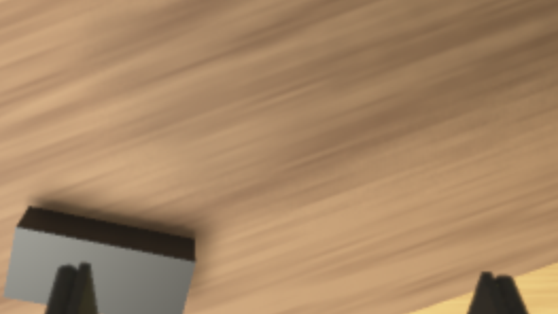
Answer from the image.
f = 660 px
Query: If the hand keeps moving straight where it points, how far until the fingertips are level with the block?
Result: 94 millimetres
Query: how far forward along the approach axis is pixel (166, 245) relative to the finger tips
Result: 105 millimetres
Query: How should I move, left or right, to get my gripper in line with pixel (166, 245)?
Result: left
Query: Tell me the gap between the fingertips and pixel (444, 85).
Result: 169 millimetres
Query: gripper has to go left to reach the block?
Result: yes
